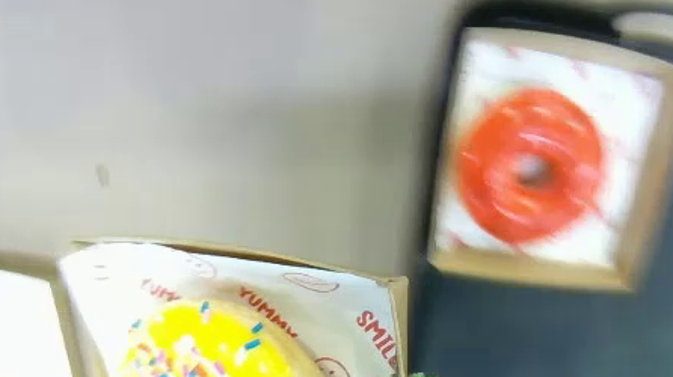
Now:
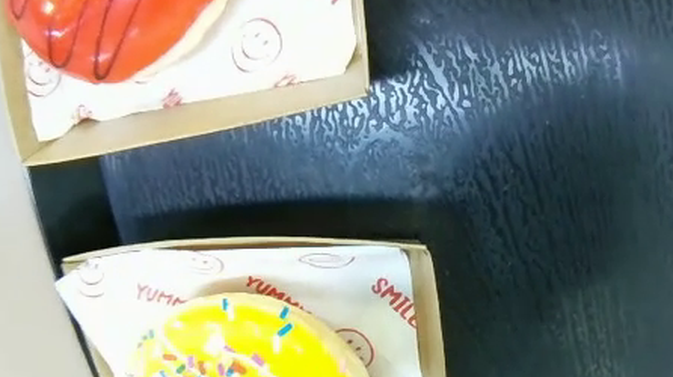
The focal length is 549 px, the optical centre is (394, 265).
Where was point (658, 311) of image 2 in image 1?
[669, 364]
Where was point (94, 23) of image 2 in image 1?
[527, 223]
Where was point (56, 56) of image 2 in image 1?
[492, 226]
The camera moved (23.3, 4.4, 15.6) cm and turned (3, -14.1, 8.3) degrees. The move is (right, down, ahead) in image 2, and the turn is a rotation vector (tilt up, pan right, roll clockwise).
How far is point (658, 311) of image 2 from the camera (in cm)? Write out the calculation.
Same point in image 1: (669, 364)
Lens distortion: too large to triangulate
Depth ≈ 17.6 cm
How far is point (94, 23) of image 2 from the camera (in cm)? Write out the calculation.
Same point in image 1: (527, 223)
Lens distortion: too large to triangulate
Depth ≈ 12.9 cm
